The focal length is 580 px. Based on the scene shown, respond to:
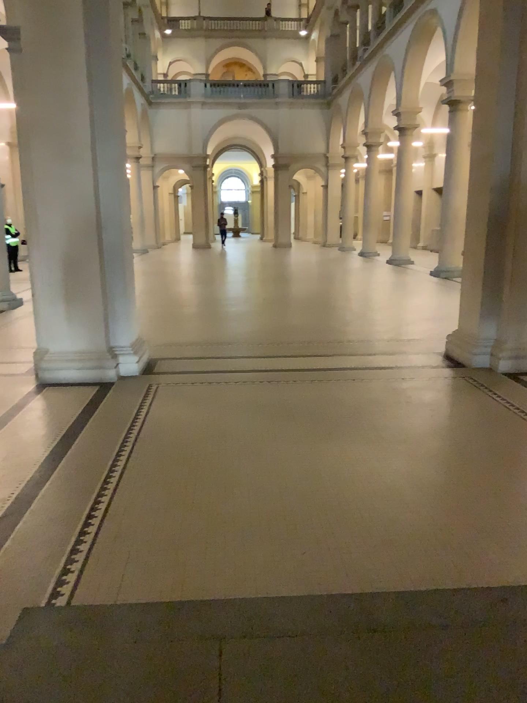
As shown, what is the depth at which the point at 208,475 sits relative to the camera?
136 inches

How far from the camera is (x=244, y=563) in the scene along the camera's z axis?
2.59 m

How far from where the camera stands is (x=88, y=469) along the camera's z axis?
139 inches

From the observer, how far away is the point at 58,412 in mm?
4566

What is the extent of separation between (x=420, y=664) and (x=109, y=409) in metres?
3.21

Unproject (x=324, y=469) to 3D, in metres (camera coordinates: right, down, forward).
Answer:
(0.37, 0.76, 3.53)

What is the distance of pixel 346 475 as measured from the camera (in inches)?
136

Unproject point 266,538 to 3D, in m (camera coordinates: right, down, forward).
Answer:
(0.02, 0.93, 2.78)

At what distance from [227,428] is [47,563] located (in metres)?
1.82

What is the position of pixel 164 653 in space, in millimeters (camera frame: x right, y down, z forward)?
(-345, 1095, 2062)

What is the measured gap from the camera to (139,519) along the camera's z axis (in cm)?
296

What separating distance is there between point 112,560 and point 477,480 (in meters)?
2.05

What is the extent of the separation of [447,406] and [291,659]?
2969mm

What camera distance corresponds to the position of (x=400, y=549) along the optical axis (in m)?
2.68

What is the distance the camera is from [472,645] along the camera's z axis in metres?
2.10

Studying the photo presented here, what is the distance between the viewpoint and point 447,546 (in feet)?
8.85

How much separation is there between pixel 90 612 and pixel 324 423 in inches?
93.6
